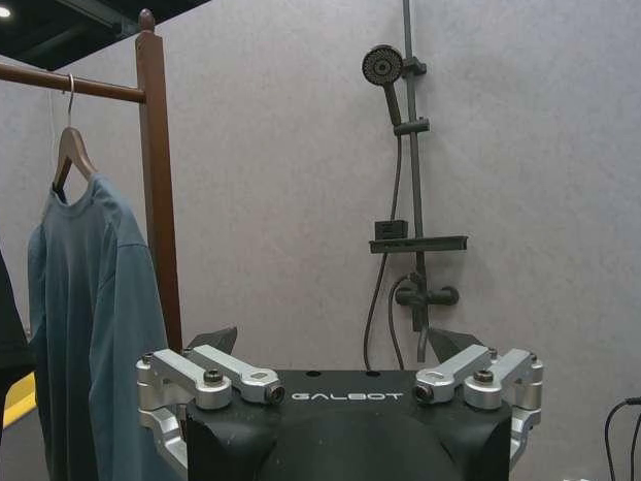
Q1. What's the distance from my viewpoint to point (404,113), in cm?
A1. Depth: 132.2 cm.

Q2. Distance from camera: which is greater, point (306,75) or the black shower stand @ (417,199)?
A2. Point (306,75) is further.

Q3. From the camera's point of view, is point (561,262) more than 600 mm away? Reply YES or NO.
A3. YES

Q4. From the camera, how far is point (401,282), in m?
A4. I'd say 1.316 m.

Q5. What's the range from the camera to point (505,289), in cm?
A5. Roughly 119.9 cm from the viewpoint.

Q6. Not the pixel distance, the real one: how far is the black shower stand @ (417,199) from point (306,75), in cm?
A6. About 65.1 cm, straight-line.

